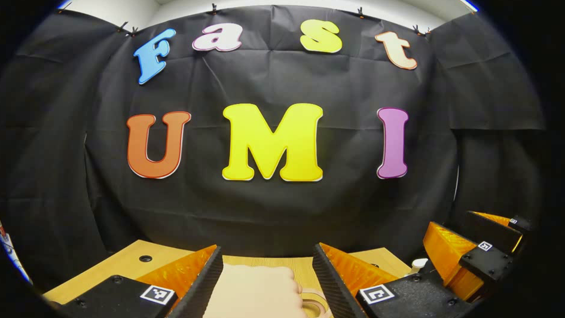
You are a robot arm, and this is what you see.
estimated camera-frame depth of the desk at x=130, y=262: 13.4 inches.
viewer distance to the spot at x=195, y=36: 19.6 inches.
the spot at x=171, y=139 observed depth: 20.5 inches.
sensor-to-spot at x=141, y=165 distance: 20.2 inches.
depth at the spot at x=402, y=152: 22.8 inches.
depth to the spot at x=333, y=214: 22.4 inches.
